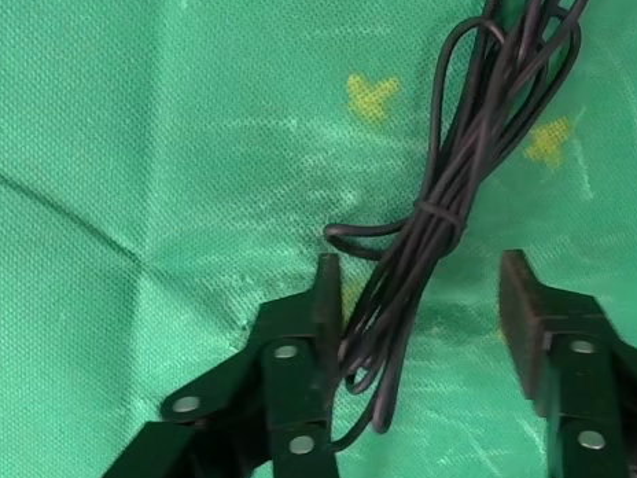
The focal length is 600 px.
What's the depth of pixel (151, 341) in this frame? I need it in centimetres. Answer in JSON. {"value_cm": 17.2}
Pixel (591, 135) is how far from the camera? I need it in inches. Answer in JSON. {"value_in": 6.6}
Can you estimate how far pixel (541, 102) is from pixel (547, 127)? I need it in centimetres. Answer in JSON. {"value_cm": 1.1}
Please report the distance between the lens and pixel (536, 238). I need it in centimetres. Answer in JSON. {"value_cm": 17.5}
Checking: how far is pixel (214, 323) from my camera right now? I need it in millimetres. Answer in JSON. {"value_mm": 172}
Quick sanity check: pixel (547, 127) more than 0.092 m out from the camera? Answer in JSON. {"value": true}
